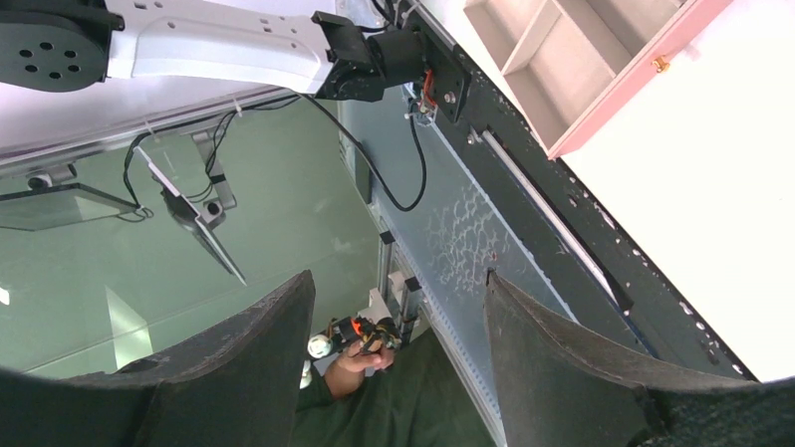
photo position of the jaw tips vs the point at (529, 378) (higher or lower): higher
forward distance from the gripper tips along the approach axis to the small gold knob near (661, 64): 15.4 centimetres
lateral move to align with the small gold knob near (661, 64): right: 15.4 centimetres
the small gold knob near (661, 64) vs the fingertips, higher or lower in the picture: higher
